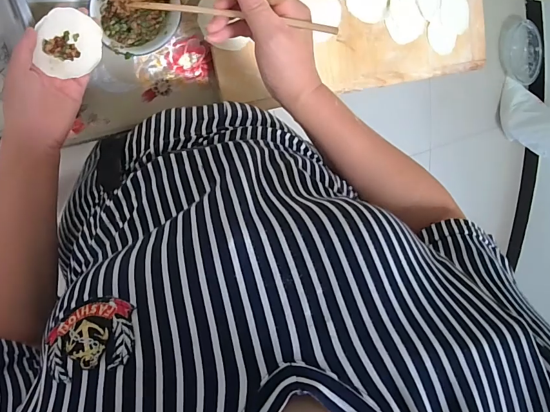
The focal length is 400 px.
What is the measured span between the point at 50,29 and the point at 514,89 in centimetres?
210.4

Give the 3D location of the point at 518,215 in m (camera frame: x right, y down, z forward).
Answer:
(1.670, 0.128, 2.308)

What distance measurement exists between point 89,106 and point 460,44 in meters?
0.650

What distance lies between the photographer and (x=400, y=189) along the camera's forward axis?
369mm

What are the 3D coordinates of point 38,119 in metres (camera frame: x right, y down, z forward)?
(-0.223, -0.079, 0.321)

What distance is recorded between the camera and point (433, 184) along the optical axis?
0.388 m

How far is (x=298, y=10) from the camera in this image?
331 mm

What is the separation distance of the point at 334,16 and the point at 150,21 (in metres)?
0.265

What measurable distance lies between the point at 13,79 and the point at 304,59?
0.285m

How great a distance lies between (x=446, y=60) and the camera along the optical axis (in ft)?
2.082

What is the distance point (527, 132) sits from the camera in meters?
1.760

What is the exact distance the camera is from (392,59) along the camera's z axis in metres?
0.598

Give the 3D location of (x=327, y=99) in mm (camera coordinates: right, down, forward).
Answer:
(52, -99, 369)

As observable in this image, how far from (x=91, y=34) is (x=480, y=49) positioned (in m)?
0.684

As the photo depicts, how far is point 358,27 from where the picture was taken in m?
0.540

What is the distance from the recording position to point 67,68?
13.99 inches

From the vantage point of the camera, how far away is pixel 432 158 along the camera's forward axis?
1754 millimetres
